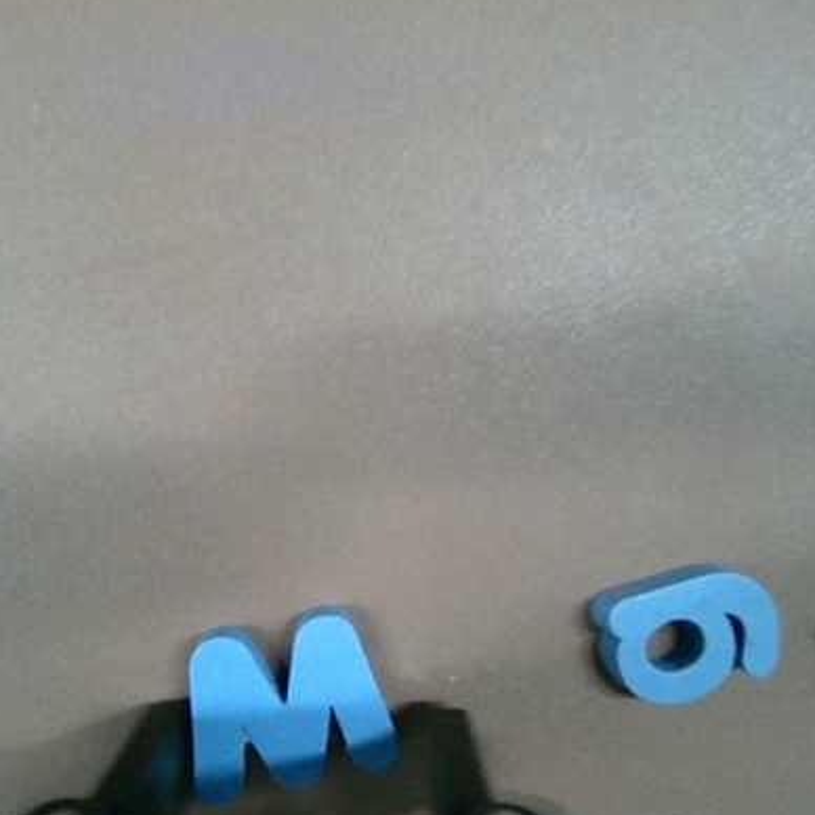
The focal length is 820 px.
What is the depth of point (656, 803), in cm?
16.5
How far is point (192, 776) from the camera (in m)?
0.156
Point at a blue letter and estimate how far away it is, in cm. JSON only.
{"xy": [238, 708], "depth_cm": 14.7}
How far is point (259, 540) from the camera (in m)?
0.152
